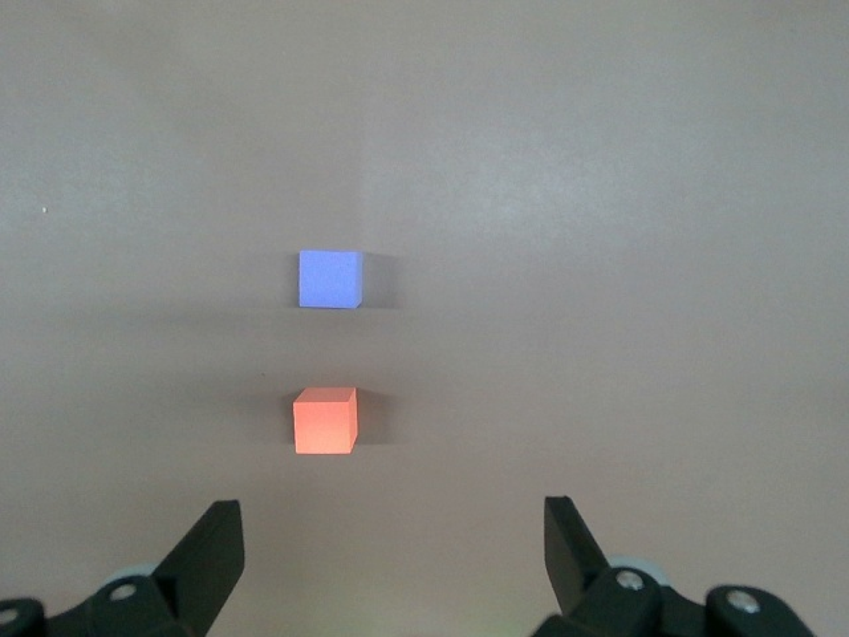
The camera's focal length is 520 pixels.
* **the blue block at (332, 275) span across (mm):** 64
* **the orange block at (325, 410) width estimate (mm):** 68
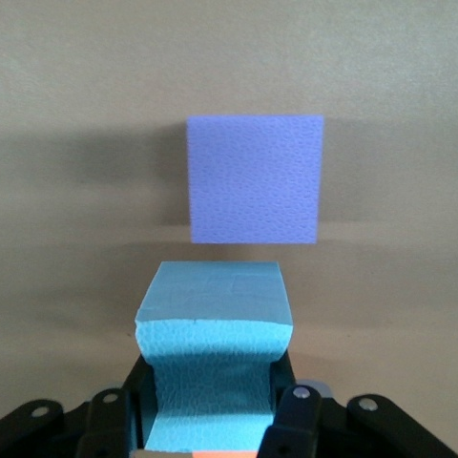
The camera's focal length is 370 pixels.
* **the purple block at (253, 164) span across (mm):** 59
